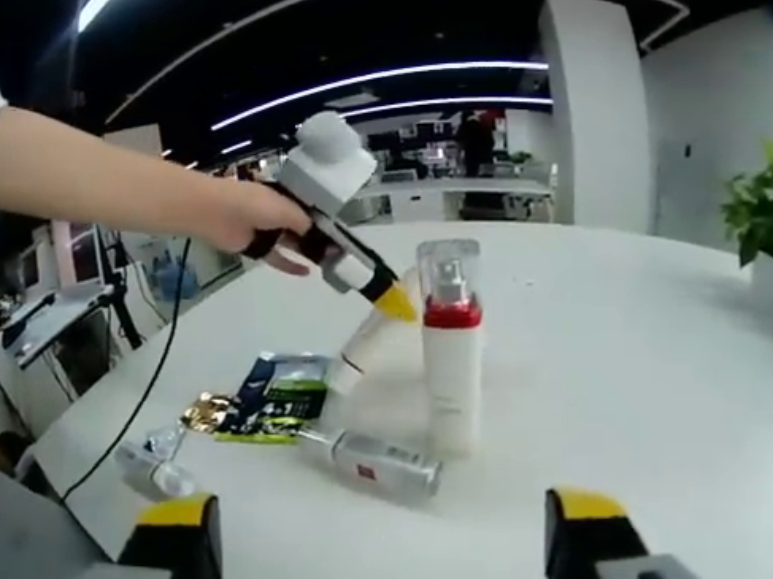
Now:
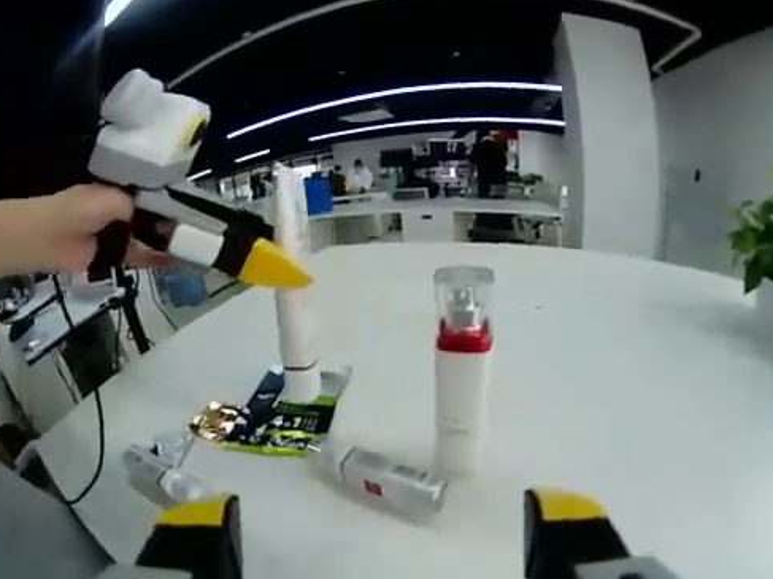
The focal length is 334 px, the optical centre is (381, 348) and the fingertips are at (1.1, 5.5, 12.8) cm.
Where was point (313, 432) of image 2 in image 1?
[304, 417]
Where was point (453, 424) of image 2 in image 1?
[445, 403]
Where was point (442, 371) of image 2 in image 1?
[430, 349]
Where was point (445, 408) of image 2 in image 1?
[436, 386]
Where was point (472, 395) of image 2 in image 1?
[463, 372]
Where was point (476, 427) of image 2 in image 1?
[469, 406]
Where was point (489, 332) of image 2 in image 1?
[478, 306]
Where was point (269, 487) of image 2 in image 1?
[261, 476]
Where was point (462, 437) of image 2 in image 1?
[455, 416]
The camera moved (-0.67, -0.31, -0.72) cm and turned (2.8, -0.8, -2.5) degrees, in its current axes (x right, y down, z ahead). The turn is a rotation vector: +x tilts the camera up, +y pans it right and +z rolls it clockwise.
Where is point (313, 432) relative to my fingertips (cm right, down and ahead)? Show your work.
In image 1: (304, 417)
Lens distortion: small
Without the rotation = (304, 417) rotated by (-2.8, 0.8, 2.5) degrees = (305, 431)
Parallax in x = 305 - 313 = -8 px, too small to triangulate
Depth by eye ≈ 32.7 cm
Right of the camera ≈ -6.9 cm
Down from the camera ≈ 8.5 cm
Offset = (right, down, depth) - fingertips = (-6.9, 8.5, 32.7) - (1.1, 5.5, 12.8) = (-8.0, 3.0, 19.9) cm
Between the fingers? no
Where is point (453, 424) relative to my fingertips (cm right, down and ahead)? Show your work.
In image 1: (445, 403)
Lens distortion: small
Without the rotation = (445, 403) rotated by (-2.8, 0.8, 2.5) degrees = (448, 423)
Parallax in x = 448 - 453 = -5 px, too small to triangulate
Depth by eye ≈ 23.8 cm
Right of the camera ≈ 5.3 cm
Down from the camera ≈ 5.6 cm
Offset = (right, down, depth) - fingertips = (5.3, 5.6, 23.8) - (1.1, 5.5, 12.8) = (4.2, 0.1, 11.0) cm
Between the fingers? no
